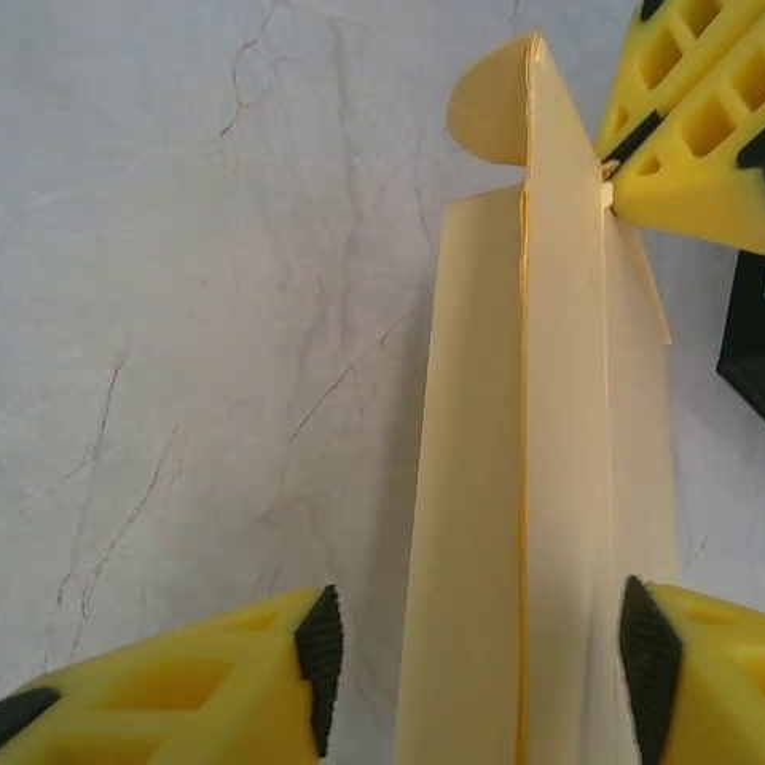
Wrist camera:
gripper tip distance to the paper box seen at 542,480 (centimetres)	2
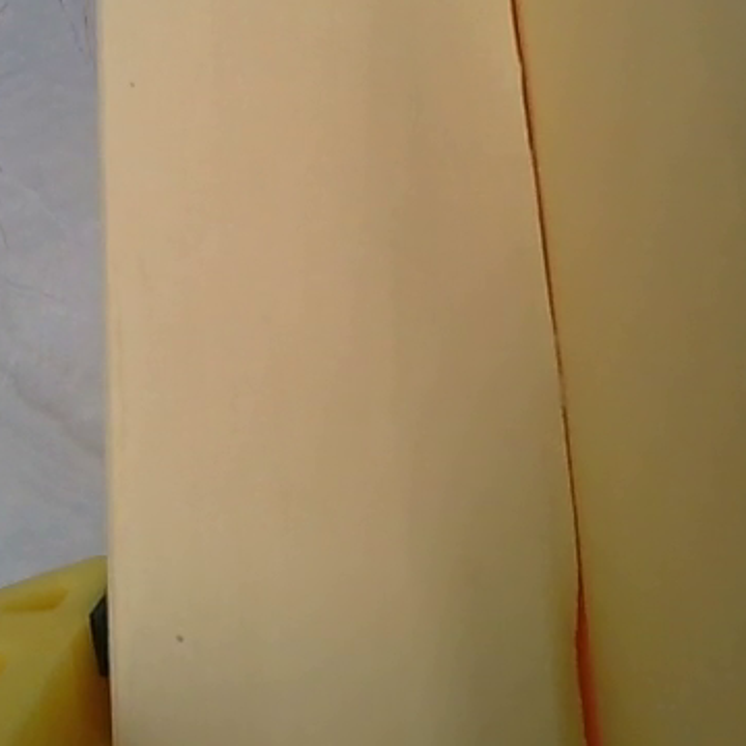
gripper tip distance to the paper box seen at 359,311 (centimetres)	4
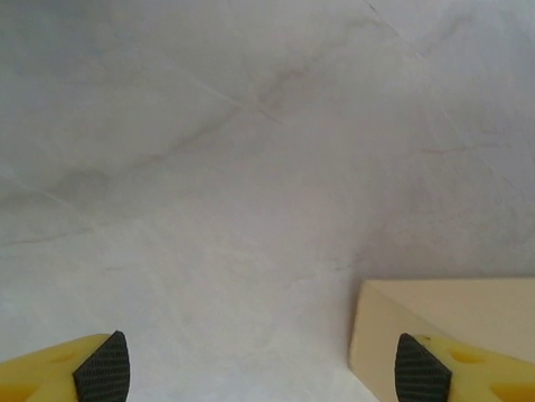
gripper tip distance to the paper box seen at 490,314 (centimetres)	11
